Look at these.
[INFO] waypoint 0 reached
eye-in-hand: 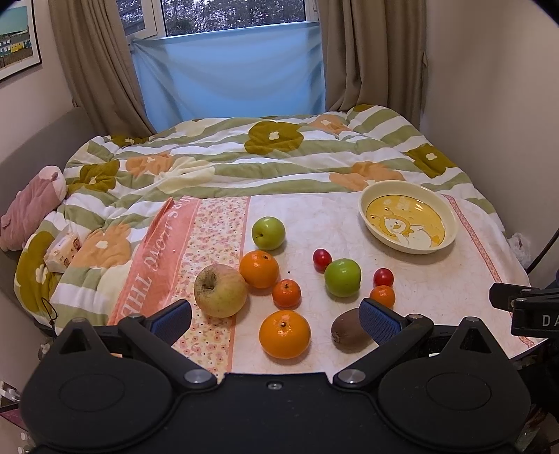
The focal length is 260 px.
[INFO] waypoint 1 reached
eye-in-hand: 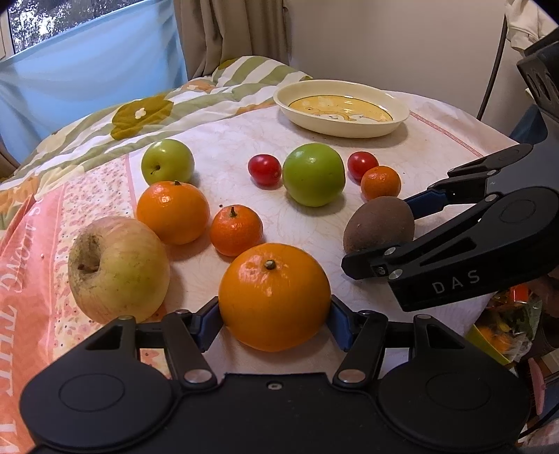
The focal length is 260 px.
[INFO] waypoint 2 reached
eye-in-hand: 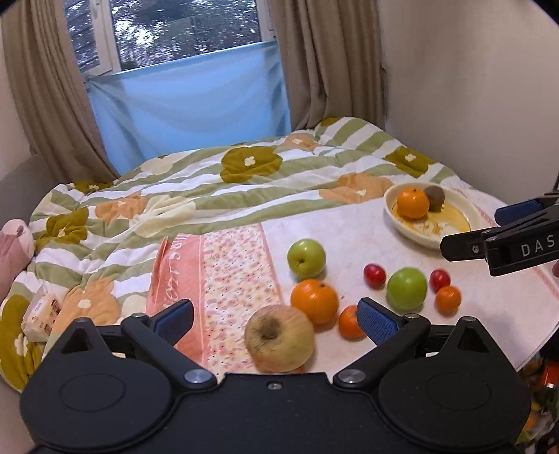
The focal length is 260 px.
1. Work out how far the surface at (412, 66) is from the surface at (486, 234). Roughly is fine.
143 cm.
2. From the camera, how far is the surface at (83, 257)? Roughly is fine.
75 cm.
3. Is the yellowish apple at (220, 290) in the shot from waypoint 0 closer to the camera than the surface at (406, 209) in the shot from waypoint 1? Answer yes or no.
No.
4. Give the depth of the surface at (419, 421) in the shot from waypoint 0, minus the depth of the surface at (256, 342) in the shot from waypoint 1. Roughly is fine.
-8 cm.
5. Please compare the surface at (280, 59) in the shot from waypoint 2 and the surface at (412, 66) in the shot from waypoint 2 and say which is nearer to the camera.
The surface at (412, 66) in the shot from waypoint 2.
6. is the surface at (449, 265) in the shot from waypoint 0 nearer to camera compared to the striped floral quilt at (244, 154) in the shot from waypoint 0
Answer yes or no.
Yes.
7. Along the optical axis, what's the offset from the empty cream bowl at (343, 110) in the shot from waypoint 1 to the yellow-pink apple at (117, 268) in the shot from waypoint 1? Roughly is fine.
-23 cm.
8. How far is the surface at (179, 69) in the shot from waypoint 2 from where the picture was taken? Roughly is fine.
117 cm.
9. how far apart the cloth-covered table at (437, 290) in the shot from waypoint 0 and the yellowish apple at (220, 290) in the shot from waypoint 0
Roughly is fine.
32 cm.
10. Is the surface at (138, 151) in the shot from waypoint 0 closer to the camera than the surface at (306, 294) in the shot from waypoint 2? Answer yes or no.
No.
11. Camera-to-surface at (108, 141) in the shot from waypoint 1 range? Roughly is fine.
73 cm.
